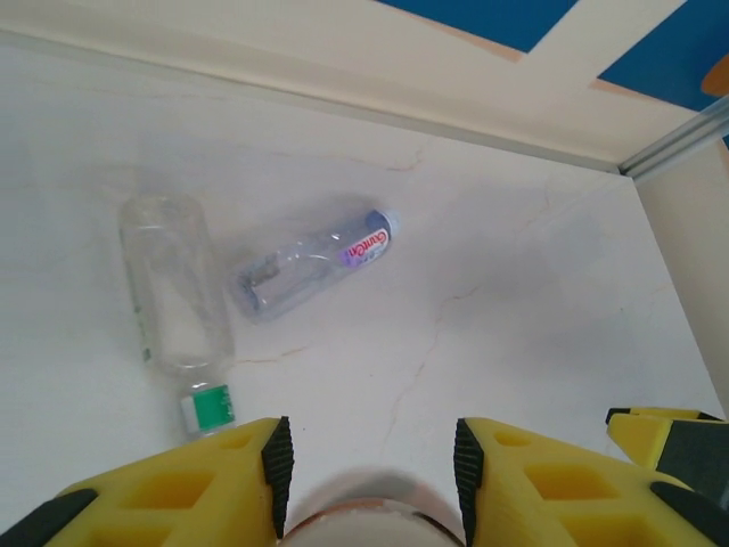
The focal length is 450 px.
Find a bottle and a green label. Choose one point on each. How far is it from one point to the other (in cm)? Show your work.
Bottle: pixel (175, 282), depth ≈ 32.2 cm
Green label: pixel (213, 407), depth ≈ 31.4 cm
Gap across the image ≈ 9.3 cm
Depth gap = 32.2 - 31.4 = 0.8 cm
Total distance = √(gap across the image² + depth gap²) = √(9.3² + 0.8²) = 9.3 cm
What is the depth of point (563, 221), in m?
0.650
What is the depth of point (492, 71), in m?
0.549
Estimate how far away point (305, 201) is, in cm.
46.7
